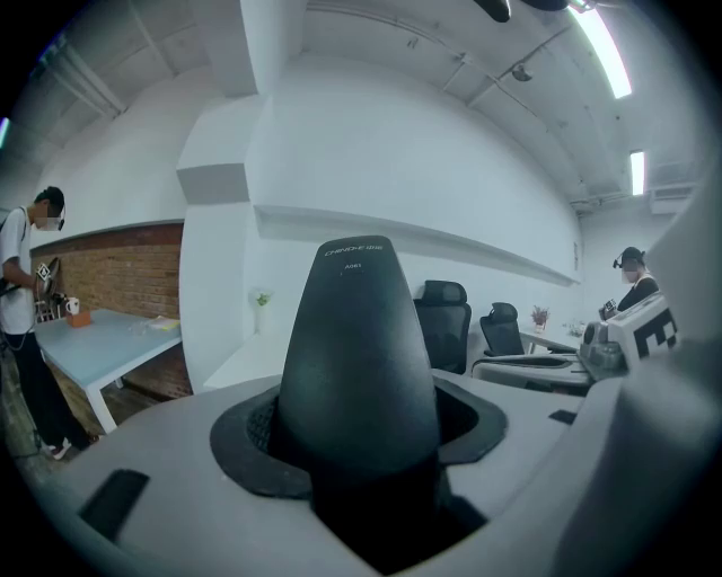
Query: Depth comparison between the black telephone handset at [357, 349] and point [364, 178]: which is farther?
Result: Point [364, 178].
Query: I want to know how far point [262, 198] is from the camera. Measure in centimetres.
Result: 75 centimetres.
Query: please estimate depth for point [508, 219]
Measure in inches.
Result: 47 inches.
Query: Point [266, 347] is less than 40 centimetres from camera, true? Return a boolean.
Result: False
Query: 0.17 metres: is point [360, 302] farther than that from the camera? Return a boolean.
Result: False
